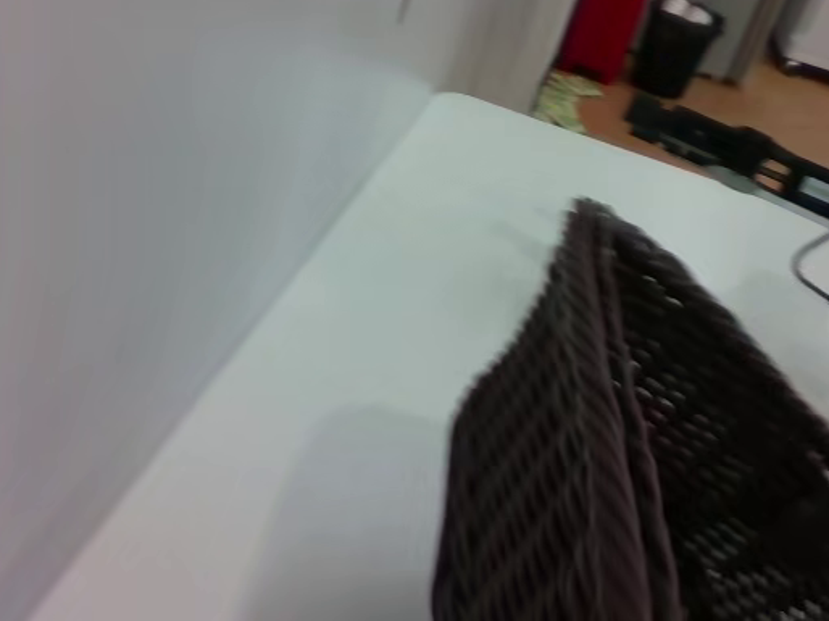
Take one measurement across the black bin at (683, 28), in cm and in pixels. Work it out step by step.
Physical size ≈ 17.9 cm
Opposite edges: (644, 35), (700, 60)
Apparent size = √((700 - 644)² + (60 - 35)²) = 61 px
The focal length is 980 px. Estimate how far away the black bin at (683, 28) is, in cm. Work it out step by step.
Distance = focal length · physical size / apparent size = 980 · 17.9 / 61 = 287.6 cm
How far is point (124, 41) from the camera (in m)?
0.257
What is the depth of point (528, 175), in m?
0.714
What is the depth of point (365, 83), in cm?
54.1
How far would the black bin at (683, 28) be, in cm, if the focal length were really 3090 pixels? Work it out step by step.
Distance = focal length · physical size / apparent size = 3090 · 17.9 / 61 = 906.7 cm
